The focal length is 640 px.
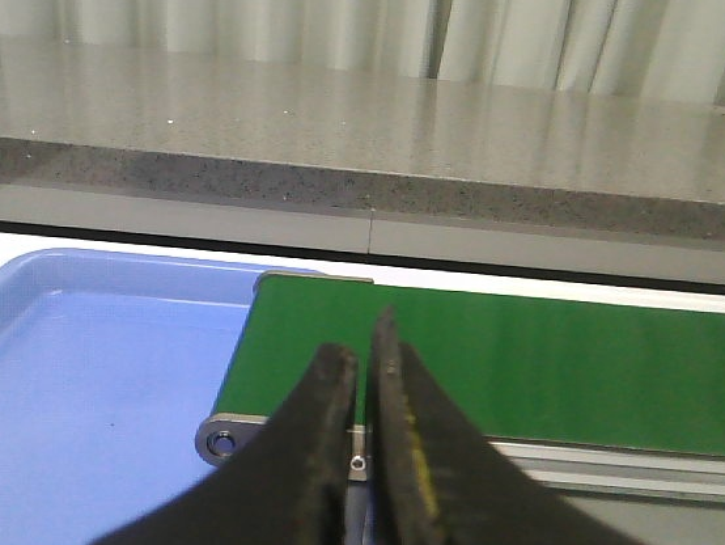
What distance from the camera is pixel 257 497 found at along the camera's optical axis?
70mm

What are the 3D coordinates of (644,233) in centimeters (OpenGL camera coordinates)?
(26.8, 3.7, -60.9)

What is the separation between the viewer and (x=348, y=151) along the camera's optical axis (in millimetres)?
647

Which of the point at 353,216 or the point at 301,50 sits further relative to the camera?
the point at 301,50

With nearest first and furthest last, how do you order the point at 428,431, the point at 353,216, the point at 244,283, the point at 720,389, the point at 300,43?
the point at 428,431 → the point at 720,389 → the point at 244,283 → the point at 353,216 → the point at 300,43

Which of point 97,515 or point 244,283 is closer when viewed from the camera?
point 97,515

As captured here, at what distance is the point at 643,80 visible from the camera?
3.730 ft

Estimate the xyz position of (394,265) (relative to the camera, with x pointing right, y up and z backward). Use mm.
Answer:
(32, 7, -639)

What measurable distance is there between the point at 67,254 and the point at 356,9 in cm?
74.8

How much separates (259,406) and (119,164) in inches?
14.43

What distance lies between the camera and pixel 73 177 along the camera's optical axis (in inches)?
23.79

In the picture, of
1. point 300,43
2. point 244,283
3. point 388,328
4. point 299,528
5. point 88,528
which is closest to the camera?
point 299,528

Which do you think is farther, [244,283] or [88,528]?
[244,283]

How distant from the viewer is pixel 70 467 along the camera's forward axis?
0.363 m

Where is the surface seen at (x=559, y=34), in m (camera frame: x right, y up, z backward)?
(0.343, 0.414, -1.100)

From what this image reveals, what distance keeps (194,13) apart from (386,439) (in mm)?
1151

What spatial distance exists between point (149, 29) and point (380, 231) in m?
0.750

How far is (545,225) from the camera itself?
61.1 centimetres

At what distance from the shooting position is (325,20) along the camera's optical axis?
1.098 m

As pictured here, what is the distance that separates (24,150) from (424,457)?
0.620m

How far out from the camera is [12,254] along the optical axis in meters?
0.593

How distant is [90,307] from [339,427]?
478 millimetres

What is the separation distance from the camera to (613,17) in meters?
1.075
